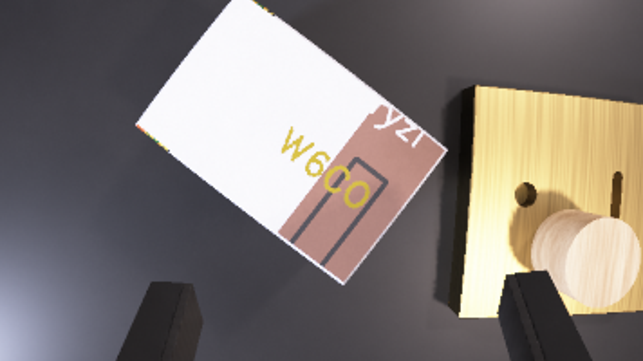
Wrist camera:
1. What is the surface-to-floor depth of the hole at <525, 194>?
1 cm
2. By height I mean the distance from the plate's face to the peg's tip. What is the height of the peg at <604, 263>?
3 cm
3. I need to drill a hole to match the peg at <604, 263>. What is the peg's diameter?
4 cm
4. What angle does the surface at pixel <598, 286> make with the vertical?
90 degrees
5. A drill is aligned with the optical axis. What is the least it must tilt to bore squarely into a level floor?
4 degrees
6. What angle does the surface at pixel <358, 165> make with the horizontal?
0 degrees
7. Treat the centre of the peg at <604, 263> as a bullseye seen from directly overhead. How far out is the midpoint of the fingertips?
11 cm
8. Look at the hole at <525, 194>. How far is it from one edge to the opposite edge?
1 cm
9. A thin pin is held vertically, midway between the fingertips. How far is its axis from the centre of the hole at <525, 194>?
9 cm
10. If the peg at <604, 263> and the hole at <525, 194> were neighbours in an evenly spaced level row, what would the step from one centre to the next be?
3 cm
